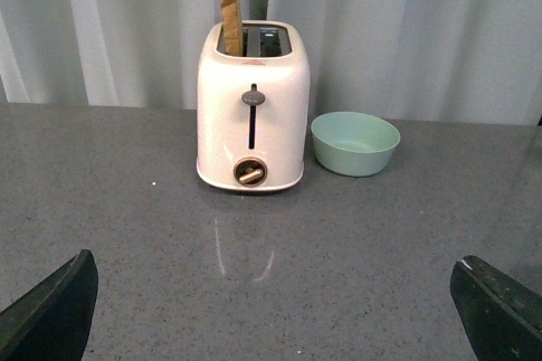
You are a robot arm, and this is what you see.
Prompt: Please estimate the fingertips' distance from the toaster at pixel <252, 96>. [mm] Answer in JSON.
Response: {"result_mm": 363}

